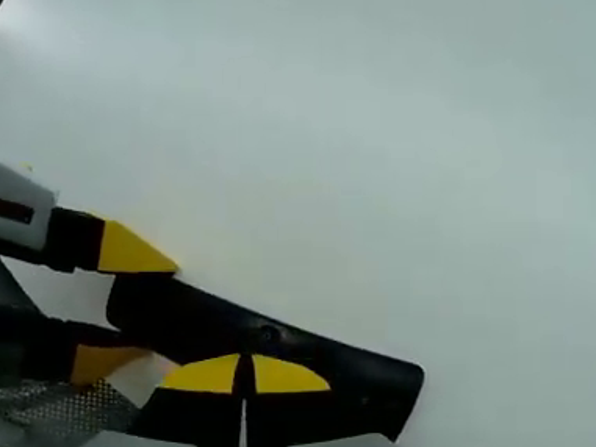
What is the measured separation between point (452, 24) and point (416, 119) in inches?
2.56

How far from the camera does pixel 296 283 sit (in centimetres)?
14.4

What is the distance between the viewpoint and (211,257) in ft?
0.506

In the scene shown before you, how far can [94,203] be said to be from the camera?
0.578 feet

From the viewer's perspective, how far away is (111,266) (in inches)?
4.60

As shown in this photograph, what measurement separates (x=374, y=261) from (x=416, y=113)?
0.070 metres

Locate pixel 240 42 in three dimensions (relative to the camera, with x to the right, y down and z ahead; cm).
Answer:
(-3.0, -10.4, 16.7)

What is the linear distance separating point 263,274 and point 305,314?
0.027 m

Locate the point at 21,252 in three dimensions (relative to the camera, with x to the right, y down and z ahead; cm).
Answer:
(-9.8, 1.3, 8.8)

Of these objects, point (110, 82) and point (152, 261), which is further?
point (110, 82)

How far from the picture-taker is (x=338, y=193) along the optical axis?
0.475 ft

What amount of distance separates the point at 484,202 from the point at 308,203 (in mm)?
80

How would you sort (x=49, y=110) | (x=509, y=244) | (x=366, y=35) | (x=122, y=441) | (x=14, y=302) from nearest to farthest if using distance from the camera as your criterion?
1. (x=122, y=441)
2. (x=509, y=244)
3. (x=366, y=35)
4. (x=14, y=302)
5. (x=49, y=110)

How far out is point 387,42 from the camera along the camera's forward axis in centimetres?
14.8

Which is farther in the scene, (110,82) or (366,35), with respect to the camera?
(110,82)

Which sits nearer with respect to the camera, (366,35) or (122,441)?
(122,441)

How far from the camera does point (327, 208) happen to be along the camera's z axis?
14.5 centimetres

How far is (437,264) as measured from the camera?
131 mm

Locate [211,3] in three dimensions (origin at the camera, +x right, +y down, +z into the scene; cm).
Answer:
(-5.2, -14.5, 17.7)

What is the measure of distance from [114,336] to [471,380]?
164 mm

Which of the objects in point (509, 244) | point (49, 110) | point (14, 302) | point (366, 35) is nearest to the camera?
point (509, 244)

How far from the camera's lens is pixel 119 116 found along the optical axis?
181 mm

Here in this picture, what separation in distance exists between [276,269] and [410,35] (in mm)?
137
